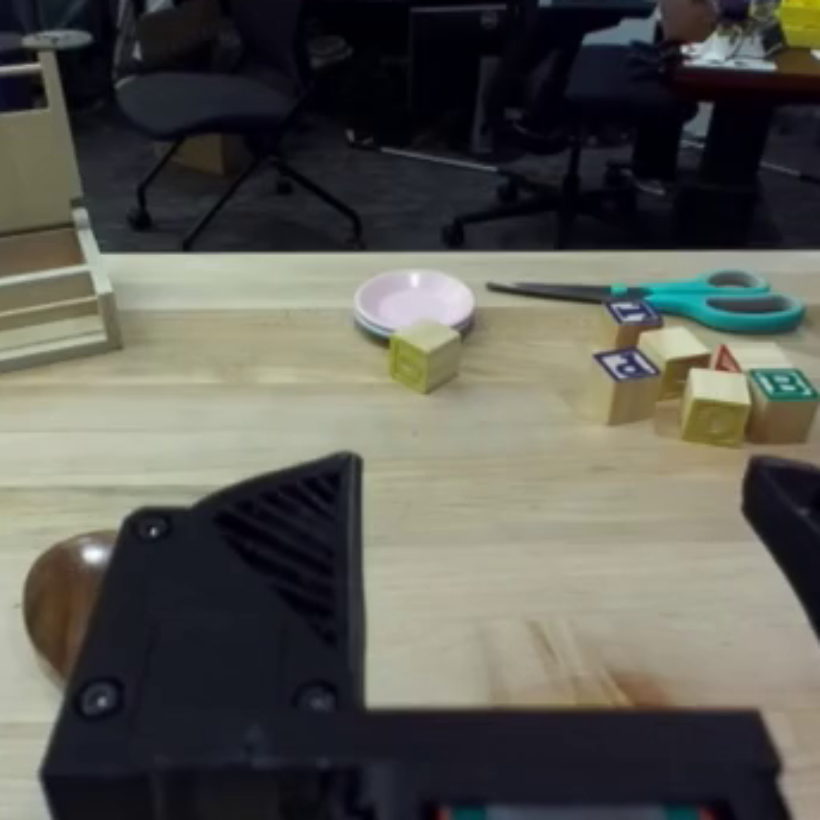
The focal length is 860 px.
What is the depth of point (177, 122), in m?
2.242
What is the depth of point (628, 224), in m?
2.852
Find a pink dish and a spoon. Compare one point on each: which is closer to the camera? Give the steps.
Pink dish: at (402, 298), depth ≈ 59.5 cm
Spoon: at (65, 578), depth ≈ 34.0 cm
Compare the depths: 34.0 < 59.5
Closer to the camera: spoon
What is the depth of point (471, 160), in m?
3.339
